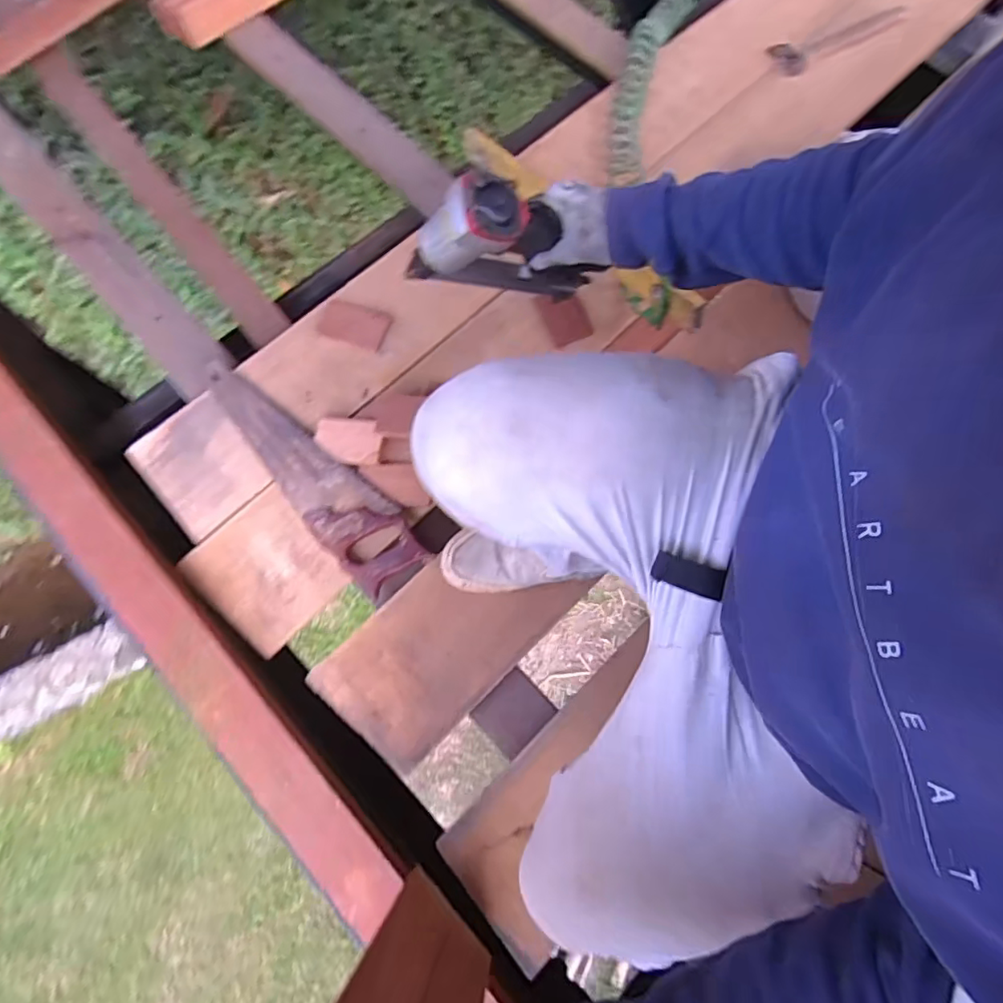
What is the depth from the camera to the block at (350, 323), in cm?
86.8
